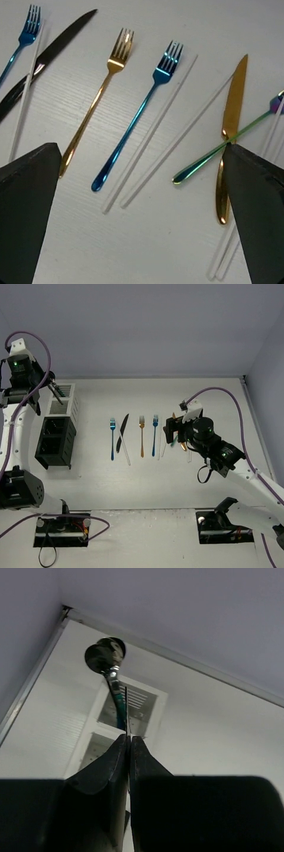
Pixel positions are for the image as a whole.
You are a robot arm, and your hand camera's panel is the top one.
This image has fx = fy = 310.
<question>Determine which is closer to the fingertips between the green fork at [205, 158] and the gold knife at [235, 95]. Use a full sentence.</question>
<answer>When the green fork at [205, 158] and the gold knife at [235, 95] are compared by distance to the fingertips, the closer is the green fork.</answer>
